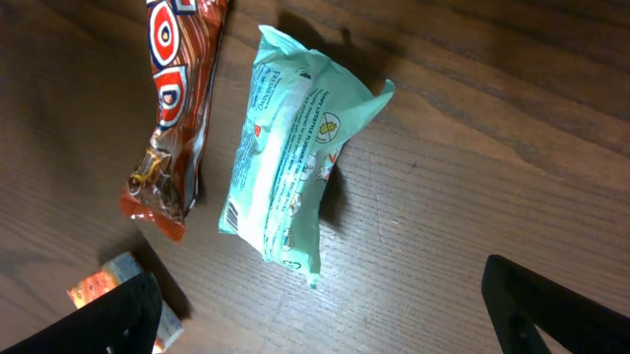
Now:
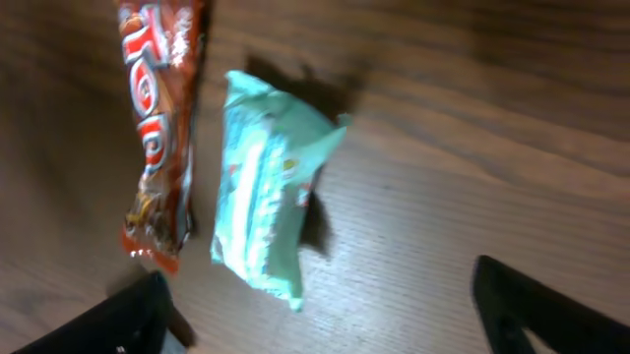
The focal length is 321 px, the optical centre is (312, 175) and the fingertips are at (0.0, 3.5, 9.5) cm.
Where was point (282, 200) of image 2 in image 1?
[312, 167]
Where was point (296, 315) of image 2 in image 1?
[304, 292]
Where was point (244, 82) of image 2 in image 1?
[277, 38]
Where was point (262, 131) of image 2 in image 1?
[296, 91]
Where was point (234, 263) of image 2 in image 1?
[250, 231]
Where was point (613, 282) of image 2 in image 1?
out of view
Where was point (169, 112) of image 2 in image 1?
[189, 65]
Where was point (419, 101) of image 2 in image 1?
[460, 76]
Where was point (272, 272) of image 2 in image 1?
[292, 244]
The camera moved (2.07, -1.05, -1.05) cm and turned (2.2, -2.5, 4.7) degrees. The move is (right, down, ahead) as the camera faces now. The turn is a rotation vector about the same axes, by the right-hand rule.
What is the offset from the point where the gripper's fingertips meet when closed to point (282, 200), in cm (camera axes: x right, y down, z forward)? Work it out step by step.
In image 1: (312, 167)
Lens distortion: small
With the camera's turn undone = (312, 167) rotated by (-2.2, 2.5, -4.7) degrees = (326, 179)
Shift in x = 326 - 282 = 44 px
Pixels from centre = 326 - 312 = 14 px
Depth = (focal length * move right - pixels from centre * move ahead) / shift = (321 * 2.07 - 14 * (-1.05)) / 44 = (664.47 - (-14.7)) / 44 = 679.17 / 44 = 15.4 cm
Right of the camera = (x - centre x) * depth / focal length = (282 - 312) * 15.4 / 321 = -1.4 cm
Down from the camera = (y - centre y) * depth / focal length = (200 - 175) * 15.4 / 321 = 1.2 cm
From the fingertips = (right, down, depth) - fingertips = (-1.4, 1.2, 15.4) - (0.0, 3.5, 9.5) = (-1.4, -2.3, 5.9) cm
Would closing now pinch that exact spot? no
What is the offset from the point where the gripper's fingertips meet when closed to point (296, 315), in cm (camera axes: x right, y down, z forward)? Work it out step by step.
In image 1: (304, 292)
Lens distortion: small
With the camera's turn undone = (304, 292) rotated by (-2.2, 2.5, -4.7) degrees = (328, 306)
Shift in x = 328 - 296 = 32 px
Pixels from centre = 328 - 312 = 16 px
Depth = (focal length * move right - pixels from centre * move ahead) / shift = (321 * 2.07 - 16 * (-1.05)) / 32 = (664.47 - (-16.8)) / 32 = 681.27 / 32 = 21.3 cm
Right of the camera = (x - centre x) * depth / focal length = (296 - 312) * 21.3 / 321 = -1.1 cm
Down from the camera = (y - centre y) * depth / focal length = (315 - 175) * 21.3 / 321 = 9.3 cm
From the fingertips = (right, down, depth) - fingertips = (-1.1, 9.3, 21.3) - (0.0, 3.5, 9.5) = (-1.1, 5.8, 11.8) cm
Would closing now pinch that exact spot? no
